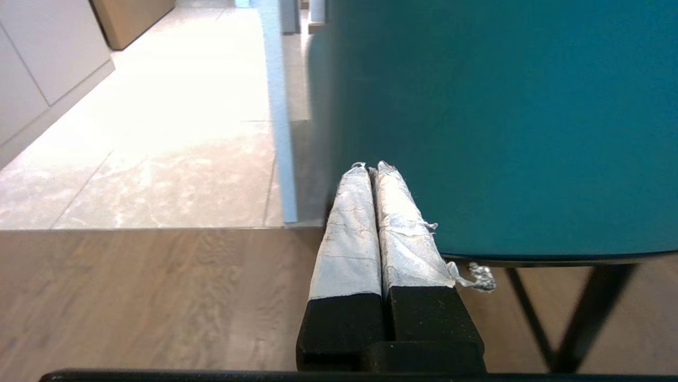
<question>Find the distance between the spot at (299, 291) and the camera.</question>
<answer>90.0 centimeters</answer>
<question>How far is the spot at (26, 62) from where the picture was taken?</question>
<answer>134.2 centimeters</answer>
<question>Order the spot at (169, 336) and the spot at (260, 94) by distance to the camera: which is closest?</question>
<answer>the spot at (169, 336)</answer>
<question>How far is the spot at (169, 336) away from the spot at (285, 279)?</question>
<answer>30.0 centimeters</answer>
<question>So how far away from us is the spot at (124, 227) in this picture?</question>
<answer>103.9 centimeters</answer>
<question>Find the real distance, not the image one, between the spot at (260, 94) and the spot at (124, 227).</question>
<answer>94.2 centimeters</answer>
